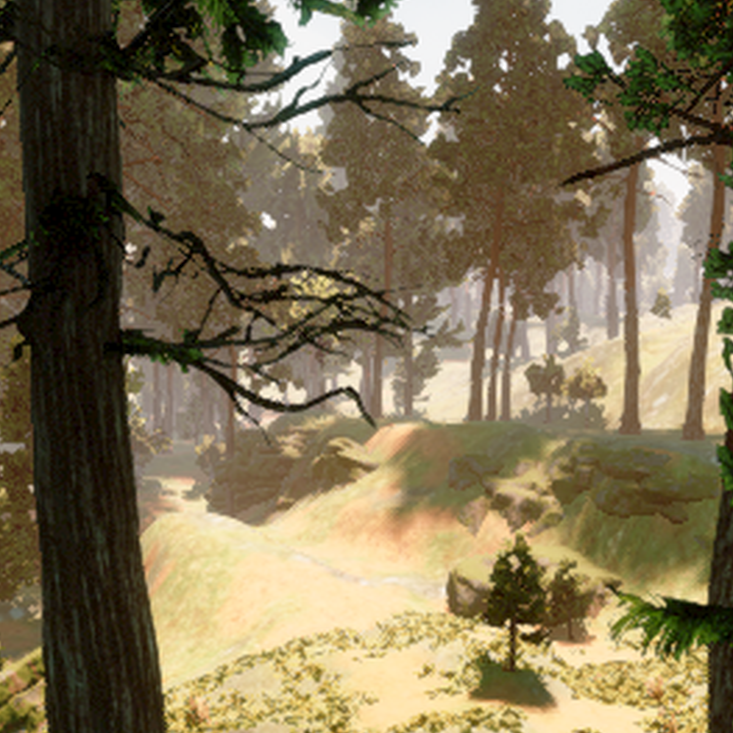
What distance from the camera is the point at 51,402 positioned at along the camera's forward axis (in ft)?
43.6

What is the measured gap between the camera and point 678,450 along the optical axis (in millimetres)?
44499

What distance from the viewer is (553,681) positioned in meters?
23.4

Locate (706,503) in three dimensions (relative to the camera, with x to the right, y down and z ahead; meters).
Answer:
(16.17, 6.54, 40.85)

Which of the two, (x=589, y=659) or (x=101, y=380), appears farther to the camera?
(x=589, y=659)

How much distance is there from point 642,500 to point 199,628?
2190cm

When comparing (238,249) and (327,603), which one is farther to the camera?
(238,249)

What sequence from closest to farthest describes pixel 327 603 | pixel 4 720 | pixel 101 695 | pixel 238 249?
1. pixel 101 695
2. pixel 4 720
3. pixel 327 603
4. pixel 238 249

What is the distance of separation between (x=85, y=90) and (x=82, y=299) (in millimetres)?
3005

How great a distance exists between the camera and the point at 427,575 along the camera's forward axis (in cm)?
4615

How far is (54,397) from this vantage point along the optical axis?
13.3 meters

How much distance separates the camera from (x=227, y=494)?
2855 inches

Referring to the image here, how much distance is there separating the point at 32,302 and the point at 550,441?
42987 mm

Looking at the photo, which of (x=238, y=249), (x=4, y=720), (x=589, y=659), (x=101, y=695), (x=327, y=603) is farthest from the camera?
(x=238, y=249)

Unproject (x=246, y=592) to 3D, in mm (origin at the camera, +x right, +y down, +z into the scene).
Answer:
(-5644, 11011, 43083)

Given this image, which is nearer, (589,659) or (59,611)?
(59,611)

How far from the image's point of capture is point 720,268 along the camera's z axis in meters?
15.8

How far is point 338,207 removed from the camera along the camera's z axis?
68276 millimetres

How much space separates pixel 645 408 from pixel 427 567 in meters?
25.1

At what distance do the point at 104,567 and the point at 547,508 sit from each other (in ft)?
117

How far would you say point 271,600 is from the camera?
138 feet

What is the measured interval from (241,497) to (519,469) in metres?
29.7

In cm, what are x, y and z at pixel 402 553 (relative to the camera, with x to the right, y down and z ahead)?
(210, 1026, 4794)
